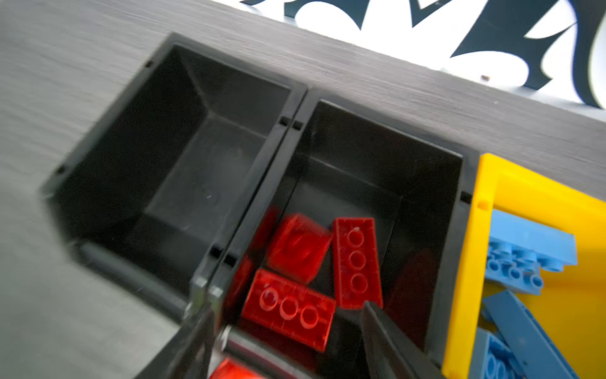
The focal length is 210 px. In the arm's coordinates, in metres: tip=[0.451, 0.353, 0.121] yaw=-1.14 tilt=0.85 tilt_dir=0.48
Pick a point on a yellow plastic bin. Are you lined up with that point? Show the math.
Yellow plastic bin: pixel (503, 175)
Going straight down, the gripper lands at: (292, 300)
Error right in the picture ≈ 0.136 m
Error up in the picture ≈ 0.069 m
Picture right, in the arm's axes = (cos(yaw), sin(yaw)) = (cos(-1.14), sin(-1.14)) = (0.418, -0.909)
Picture up, in the arm's axes = (-sin(yaw), cos(yaw)) = (0.909, 0.418)
Move = error right × picture right + error up × picture up = 0.136 × (0.418, -0.909) + 0.069 × (0.909, 0.418) = (0.120, -0.095) m
Goal = tip + move = (0.451, 0.353) + (0.120, -0.095) = (0.571, 0.258) m
Distance to move = √(0.120² + (-0.095)²) = 0.153 m
Lined up (within 0.02 m)? 0.153 ≥ 0.02, so no
